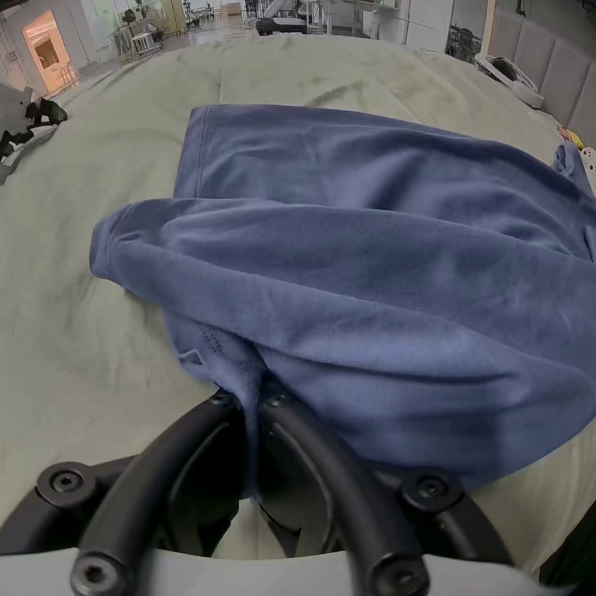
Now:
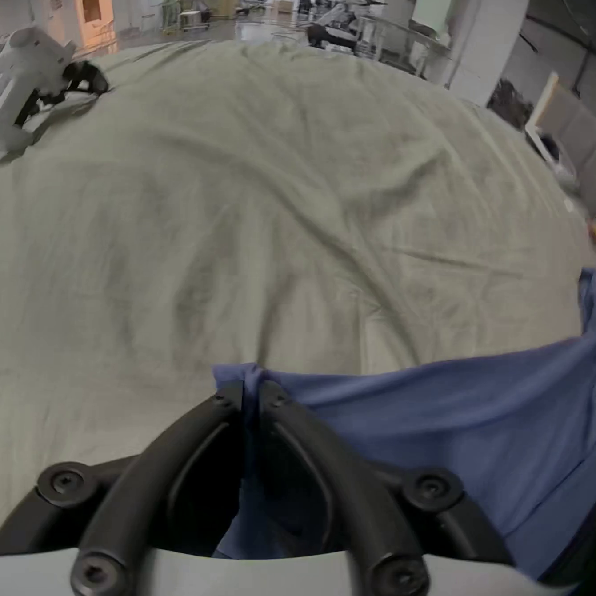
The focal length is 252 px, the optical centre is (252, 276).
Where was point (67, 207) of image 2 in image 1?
[39, 202]
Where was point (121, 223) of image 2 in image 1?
[75, 198]
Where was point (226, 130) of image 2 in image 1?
[154, 117]
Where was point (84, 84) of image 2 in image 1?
[45, 118]
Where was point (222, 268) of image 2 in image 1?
[141, 201]
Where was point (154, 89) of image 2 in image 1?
[103, 105]
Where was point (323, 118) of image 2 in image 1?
[240, 85]
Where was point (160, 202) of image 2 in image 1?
[102, 176]
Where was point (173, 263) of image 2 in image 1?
[108, 208]
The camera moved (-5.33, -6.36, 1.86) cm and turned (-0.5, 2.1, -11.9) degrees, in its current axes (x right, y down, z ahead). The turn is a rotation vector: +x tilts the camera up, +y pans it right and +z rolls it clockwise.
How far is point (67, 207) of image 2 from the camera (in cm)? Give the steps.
In image 1: (39, 202)
Lens distortion: too large to triangulate
Depth ≈ 15.8 cm
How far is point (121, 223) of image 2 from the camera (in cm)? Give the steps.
In image 1: (75, 198)
Lens distortion: too large to triangulate
Depth ≈ 15.0 cm
